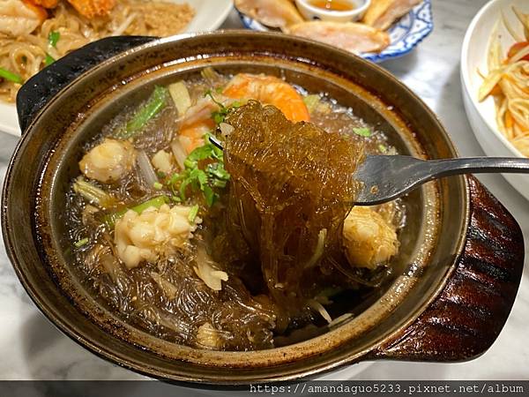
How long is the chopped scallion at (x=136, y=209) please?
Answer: 0.031 m.
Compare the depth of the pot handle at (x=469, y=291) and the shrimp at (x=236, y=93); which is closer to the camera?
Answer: The pot handle.
